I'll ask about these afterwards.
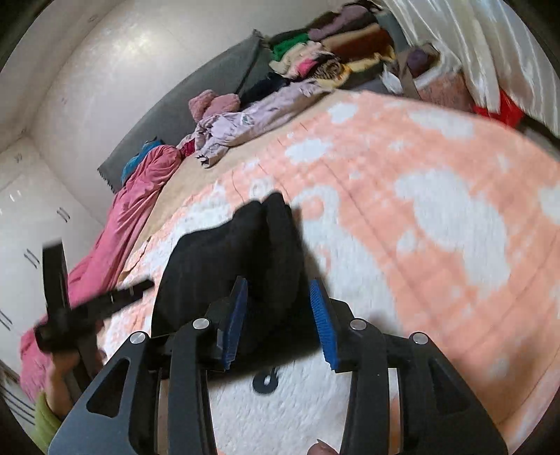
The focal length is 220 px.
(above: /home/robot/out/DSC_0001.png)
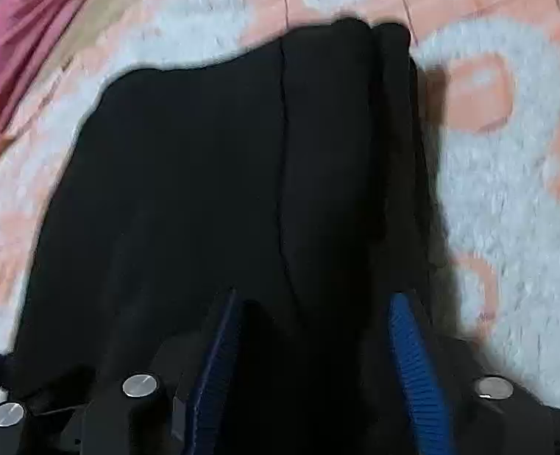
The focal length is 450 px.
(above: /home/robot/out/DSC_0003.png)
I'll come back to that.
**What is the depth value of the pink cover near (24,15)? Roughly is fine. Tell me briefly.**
About 31 inches from the camera.

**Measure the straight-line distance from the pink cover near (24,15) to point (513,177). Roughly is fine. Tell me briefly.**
40 inches

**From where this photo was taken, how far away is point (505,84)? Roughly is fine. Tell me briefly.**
Its depth is about 7 inches.

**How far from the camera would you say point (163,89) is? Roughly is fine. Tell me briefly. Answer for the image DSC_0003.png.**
Roughly 9 inches from the viewpoint.

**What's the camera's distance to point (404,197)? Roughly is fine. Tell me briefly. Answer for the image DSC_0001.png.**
Somewhere near 8 inches.

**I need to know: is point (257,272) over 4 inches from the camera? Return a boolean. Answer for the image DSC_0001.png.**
true

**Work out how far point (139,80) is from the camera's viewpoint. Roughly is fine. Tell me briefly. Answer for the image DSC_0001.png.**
Its depth is about 56 inches.

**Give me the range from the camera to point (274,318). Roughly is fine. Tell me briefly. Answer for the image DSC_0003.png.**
It's 5 inches away.

